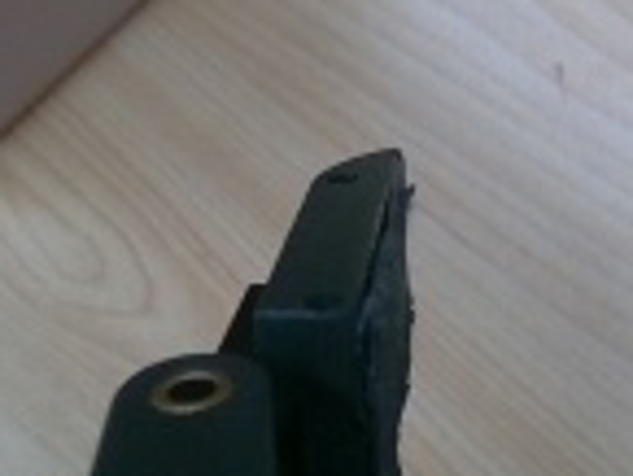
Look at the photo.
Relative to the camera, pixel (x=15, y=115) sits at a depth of 232 millimetres.
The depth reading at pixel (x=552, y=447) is 200 millimetres.
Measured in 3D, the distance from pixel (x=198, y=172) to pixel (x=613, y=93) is 100 millimetres.
